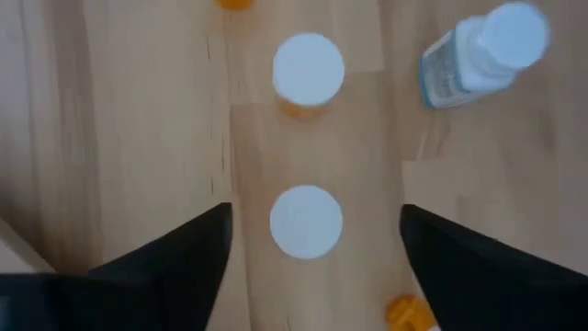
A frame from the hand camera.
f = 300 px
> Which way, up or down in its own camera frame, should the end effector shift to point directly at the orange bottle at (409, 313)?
down
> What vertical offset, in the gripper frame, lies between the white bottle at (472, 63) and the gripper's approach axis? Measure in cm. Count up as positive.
5.4
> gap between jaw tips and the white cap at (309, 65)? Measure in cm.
11.0
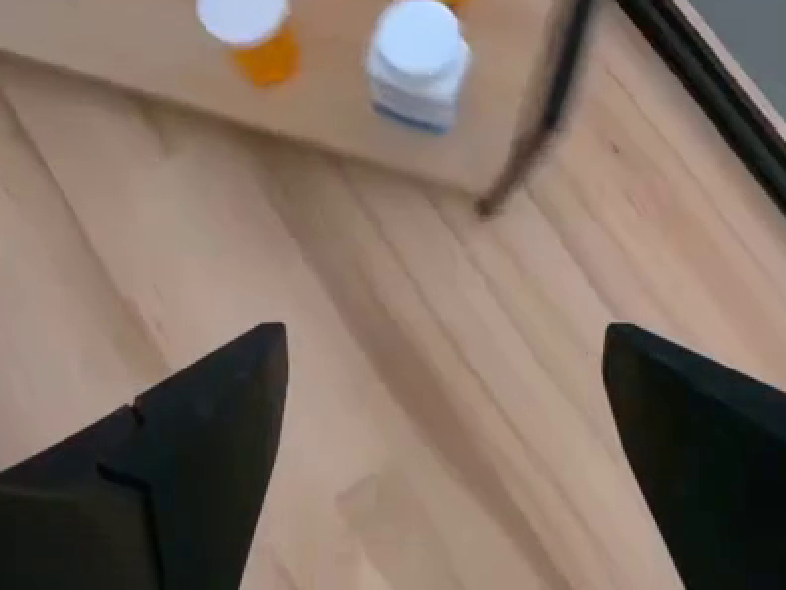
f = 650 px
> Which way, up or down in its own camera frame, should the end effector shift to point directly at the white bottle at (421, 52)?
up
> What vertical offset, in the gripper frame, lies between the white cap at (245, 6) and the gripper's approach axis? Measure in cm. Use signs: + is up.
4.9
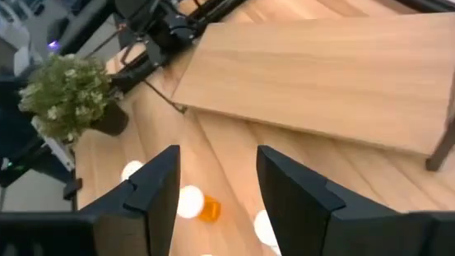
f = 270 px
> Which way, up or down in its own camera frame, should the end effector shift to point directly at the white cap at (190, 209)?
down
